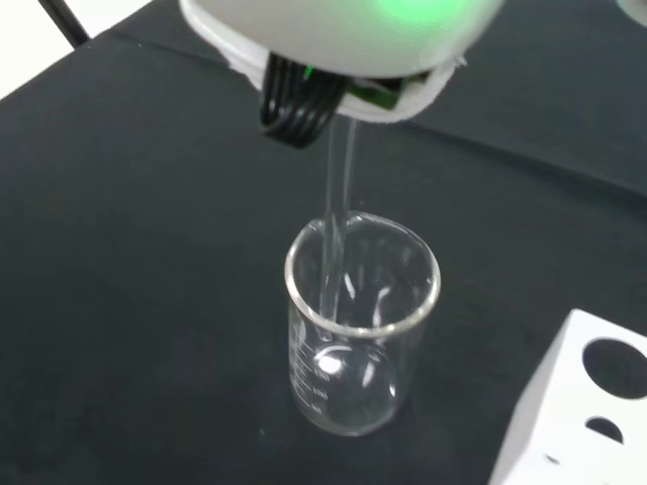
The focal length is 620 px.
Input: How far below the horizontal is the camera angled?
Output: About 47°.
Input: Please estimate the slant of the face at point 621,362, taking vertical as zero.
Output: About 85°.
